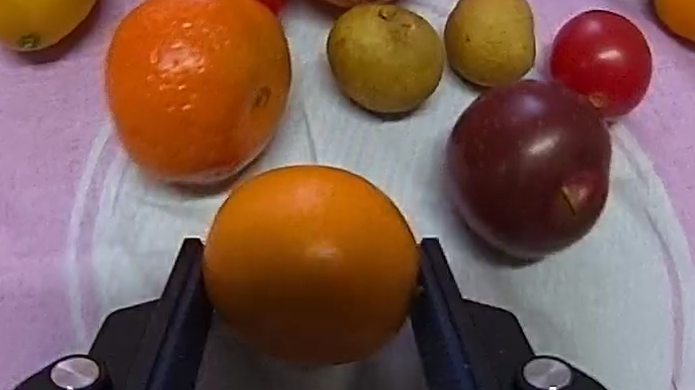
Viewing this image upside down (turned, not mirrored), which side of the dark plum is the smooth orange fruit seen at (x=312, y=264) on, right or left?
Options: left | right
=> right
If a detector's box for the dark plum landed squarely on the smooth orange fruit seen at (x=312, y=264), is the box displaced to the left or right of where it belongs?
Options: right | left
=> left
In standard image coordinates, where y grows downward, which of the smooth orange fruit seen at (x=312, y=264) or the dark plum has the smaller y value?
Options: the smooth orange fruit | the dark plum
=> the dark plum
